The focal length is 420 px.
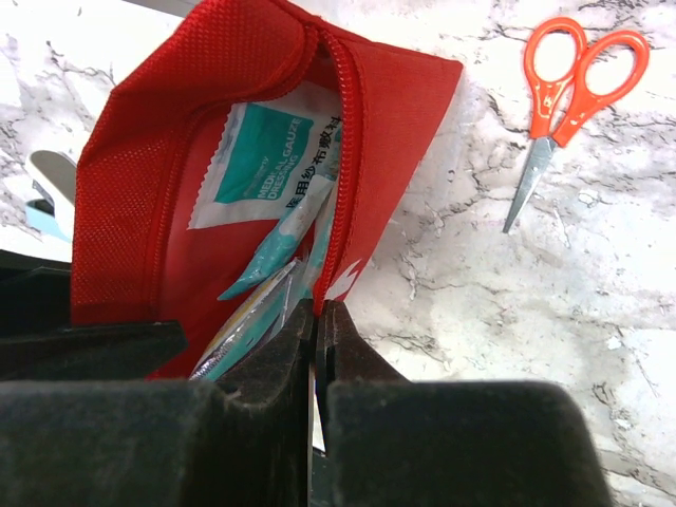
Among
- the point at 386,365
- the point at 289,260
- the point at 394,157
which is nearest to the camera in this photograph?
the point at 386,365

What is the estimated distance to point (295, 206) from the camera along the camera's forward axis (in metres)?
0.172

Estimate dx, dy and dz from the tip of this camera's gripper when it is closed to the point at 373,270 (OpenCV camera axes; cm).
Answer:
(2.5, -1.0, 8.3)

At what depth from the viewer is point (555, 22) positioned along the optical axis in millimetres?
165

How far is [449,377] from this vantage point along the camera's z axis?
236mm

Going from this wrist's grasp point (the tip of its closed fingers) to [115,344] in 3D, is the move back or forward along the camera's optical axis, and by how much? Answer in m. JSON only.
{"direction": "back", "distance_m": 0.025}

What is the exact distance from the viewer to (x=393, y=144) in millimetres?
131

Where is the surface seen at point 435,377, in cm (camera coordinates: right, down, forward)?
(5.5, 7.0, 23.9)

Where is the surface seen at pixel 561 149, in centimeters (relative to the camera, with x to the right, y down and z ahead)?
(9.7, -4.7, 18.1)

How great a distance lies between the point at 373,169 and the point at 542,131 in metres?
0.102

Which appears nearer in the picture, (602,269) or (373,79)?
(373,79)

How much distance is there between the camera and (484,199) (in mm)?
200

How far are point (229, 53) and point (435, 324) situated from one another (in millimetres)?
179

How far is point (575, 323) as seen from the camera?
20.2cm

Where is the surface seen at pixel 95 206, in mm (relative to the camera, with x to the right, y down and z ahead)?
(-71, -14, 120)

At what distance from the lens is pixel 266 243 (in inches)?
6.83

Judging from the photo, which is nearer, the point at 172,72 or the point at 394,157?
the point at 172,72

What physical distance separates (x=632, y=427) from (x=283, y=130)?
0.222 metres

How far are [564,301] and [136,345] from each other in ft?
0.614

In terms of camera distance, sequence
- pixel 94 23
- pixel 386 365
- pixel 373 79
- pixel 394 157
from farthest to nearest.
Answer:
pixel 94 23 > pixel 394 157 > pixel 373 79 > pixel 386 365

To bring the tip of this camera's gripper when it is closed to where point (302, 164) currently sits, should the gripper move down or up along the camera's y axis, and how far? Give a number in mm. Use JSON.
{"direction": "up", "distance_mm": 52}

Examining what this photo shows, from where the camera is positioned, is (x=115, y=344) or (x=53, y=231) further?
(x=53, y=231)

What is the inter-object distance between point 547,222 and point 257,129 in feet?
0.458

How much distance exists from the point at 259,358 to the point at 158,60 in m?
0.069

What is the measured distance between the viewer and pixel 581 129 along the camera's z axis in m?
0.176

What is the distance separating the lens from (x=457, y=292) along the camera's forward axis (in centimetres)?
21.9

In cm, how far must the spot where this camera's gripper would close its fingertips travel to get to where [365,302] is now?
9.4
